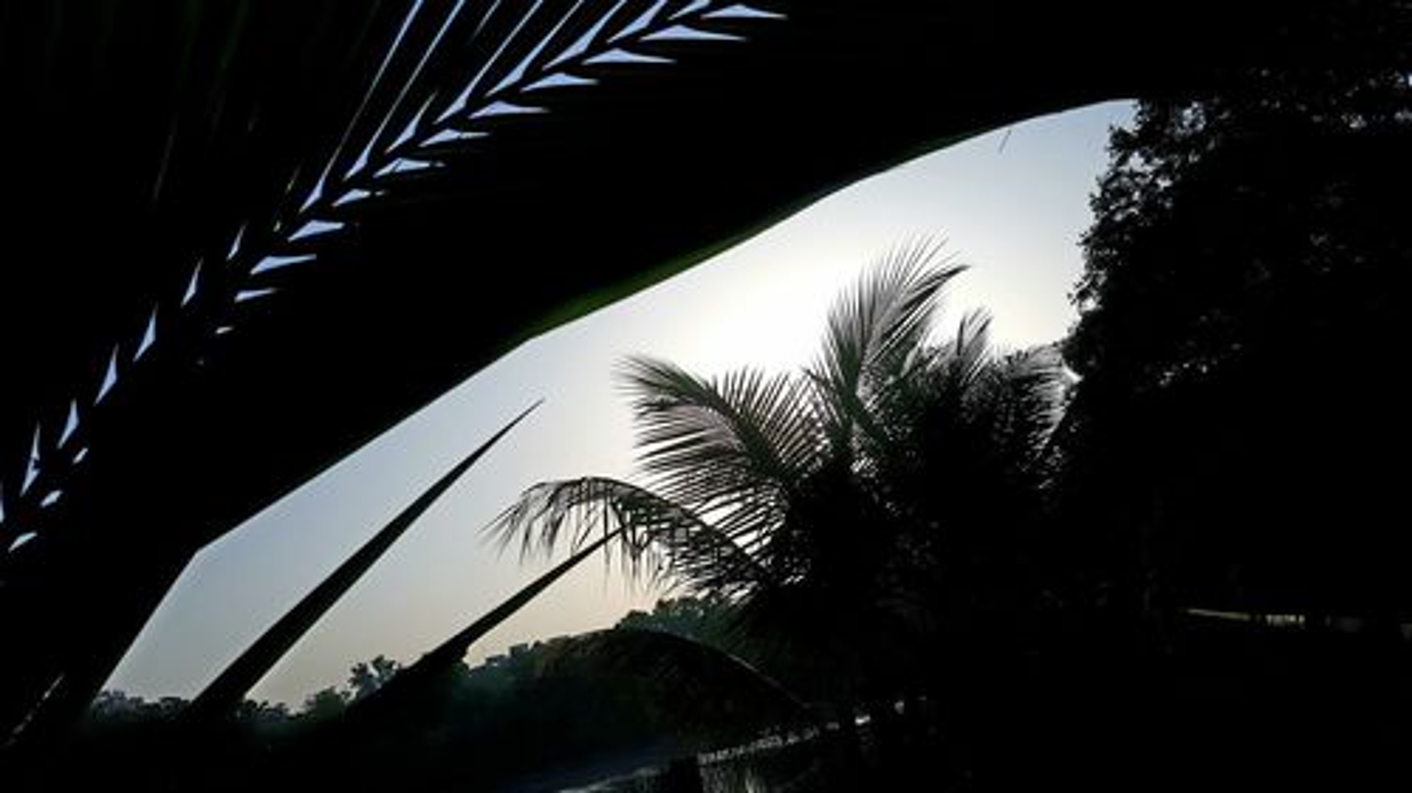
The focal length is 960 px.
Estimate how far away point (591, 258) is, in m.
1.637
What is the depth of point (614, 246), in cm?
163.6
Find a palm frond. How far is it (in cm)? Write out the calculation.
Pixel: (326, 594)
Opposite edges: (190, 718), (537, 404)
Span in pixels = √((537 − 190)² + (718 − 404)²) = 468 px
True span ≈ 75.0 cm
Depth = focal length × true span / span in pixels = 960 × 75.0 / 468 = 153.8 cm
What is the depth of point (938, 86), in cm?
162.6
